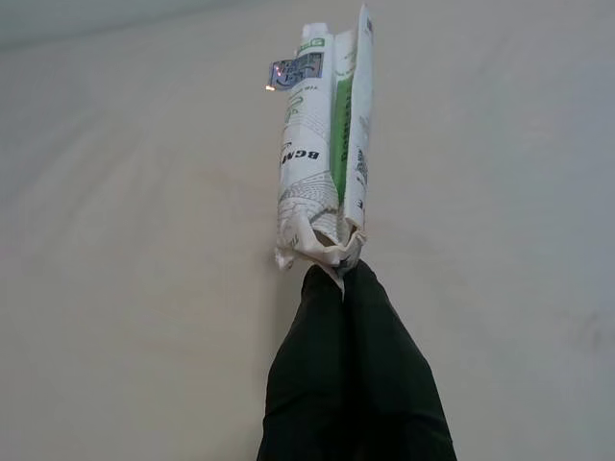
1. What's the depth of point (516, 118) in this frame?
Maybe 0.370 m.
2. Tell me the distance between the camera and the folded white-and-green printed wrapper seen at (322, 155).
Maybe 0.120 m.
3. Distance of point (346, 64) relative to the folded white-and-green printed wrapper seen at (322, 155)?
0.049 m or so.
